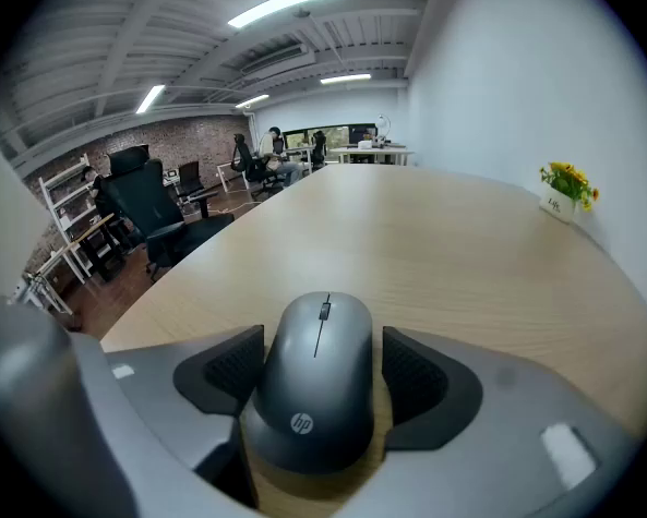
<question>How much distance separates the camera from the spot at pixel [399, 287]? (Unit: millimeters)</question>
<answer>Close to 143 millimeters.</answer>
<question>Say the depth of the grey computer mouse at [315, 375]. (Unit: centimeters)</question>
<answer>6.9 centimeters, roughly.</answer>
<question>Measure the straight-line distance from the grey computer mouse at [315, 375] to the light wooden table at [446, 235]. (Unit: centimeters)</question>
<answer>Somewhere around 23.9 centimeters.</answer>
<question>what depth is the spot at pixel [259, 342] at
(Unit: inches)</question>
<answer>About 3.3 inches.</answer>
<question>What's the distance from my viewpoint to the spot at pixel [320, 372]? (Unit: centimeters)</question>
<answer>Close to 7.0 centimeters.</answer>
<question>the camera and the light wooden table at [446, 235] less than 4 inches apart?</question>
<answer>nope</answer>
